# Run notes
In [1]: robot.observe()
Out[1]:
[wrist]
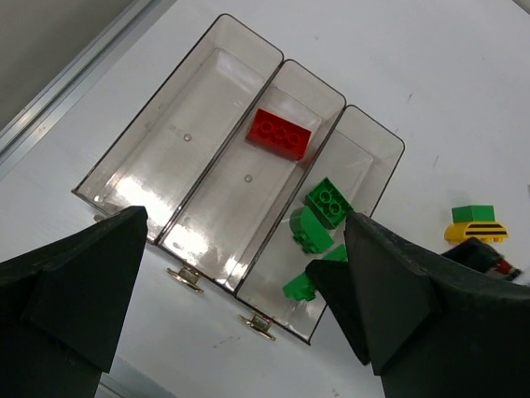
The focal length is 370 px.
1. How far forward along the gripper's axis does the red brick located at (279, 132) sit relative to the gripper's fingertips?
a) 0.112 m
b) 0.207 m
b) 0.207 m
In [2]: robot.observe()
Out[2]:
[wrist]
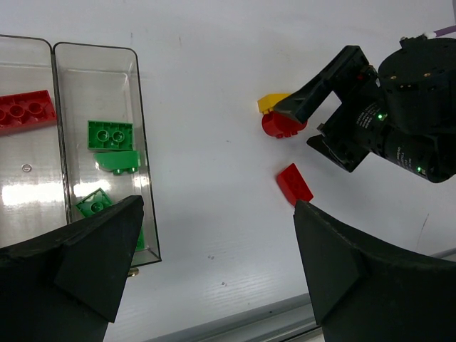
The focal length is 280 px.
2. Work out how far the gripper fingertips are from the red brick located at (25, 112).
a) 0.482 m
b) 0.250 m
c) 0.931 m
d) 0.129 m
b) 0.250 m
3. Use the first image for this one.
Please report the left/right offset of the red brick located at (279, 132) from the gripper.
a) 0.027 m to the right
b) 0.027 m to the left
a) 0.027 m to the right
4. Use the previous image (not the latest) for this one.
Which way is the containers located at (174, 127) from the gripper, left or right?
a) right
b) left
b) left
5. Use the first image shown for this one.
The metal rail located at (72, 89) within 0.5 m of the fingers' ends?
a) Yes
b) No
a) Yes
